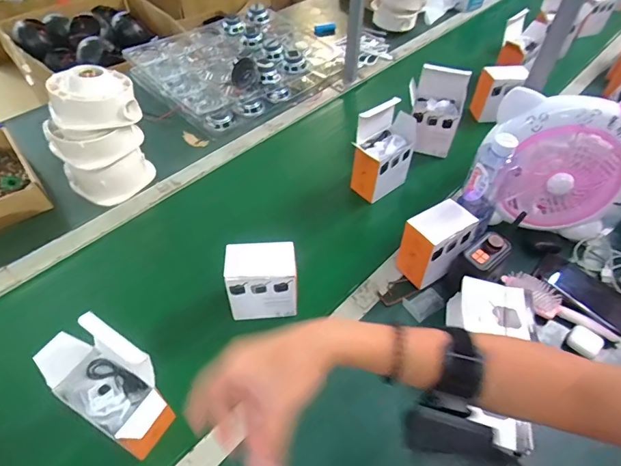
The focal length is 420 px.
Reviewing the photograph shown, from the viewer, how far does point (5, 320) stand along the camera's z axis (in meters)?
0.68

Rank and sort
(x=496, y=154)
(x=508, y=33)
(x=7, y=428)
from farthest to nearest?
(x=508, y=33), (x=7, y=428), (x=496, y=154)

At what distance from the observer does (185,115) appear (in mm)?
949

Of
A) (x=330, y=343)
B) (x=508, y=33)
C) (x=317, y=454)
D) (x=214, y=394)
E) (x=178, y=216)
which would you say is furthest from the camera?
(x=508, y=33)

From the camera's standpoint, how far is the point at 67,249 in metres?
0.73

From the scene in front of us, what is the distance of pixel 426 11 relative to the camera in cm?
125.7

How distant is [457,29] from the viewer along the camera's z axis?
4.415ft

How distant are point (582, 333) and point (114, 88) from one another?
2.807 ft

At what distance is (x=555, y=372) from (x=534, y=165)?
1.631 feet

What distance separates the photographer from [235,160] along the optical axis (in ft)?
2.83

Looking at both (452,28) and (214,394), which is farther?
(452,28)

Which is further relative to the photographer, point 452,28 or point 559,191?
point 452,28

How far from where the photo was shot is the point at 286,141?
0.90m

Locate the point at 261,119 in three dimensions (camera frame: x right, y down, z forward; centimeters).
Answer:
(-11.7, -27.0, 99.6)

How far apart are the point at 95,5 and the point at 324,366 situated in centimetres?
164.2

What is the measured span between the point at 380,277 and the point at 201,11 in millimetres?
1685

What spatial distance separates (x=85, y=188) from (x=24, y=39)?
0.86m

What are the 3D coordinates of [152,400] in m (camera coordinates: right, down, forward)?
(-0.173, 0.183, 0.461)

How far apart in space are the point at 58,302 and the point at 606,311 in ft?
3.04

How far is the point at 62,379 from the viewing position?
48.5cm

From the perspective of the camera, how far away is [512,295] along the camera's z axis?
601mm

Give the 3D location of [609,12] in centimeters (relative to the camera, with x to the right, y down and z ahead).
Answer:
(90.4, -66.7, 123.5)

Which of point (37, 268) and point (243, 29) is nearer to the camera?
point (37, 268)
